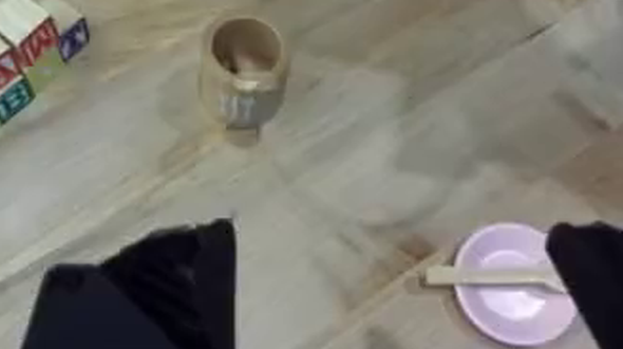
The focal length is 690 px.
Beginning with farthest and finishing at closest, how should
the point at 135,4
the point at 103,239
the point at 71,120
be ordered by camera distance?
the point at 135,4 > the point at 71,120 > the point at 103,239

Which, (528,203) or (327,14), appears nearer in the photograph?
(528,203)

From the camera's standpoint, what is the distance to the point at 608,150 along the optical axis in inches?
20.30

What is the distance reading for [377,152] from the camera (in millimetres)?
491

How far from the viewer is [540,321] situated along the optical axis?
45.2 centimetres

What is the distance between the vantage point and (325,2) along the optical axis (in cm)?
53.4

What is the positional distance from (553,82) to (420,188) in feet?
0.448

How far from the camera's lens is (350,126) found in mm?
496

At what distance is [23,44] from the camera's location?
42.6 centimetres

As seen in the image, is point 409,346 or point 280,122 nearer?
point 409,346

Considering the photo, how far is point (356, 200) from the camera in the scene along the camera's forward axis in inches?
18.71

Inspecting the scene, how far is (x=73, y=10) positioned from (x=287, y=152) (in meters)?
0.179

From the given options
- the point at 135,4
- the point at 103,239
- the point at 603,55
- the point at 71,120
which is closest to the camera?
the point at 103,239

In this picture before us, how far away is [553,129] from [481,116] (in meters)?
0.052

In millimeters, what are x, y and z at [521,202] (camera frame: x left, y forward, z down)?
(-142, 491, 19)

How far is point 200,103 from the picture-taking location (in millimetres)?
487

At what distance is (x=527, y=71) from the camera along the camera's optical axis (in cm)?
53.3

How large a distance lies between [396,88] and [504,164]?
0.092m

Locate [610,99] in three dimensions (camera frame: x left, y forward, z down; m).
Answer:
(-0.216, 0.533, -0.054)

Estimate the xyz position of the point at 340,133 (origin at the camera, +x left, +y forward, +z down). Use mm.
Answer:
(-20, 493, -29)

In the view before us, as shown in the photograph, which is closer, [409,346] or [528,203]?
[409,346]

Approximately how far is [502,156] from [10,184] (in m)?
0.340

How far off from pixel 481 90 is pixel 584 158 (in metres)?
0.085
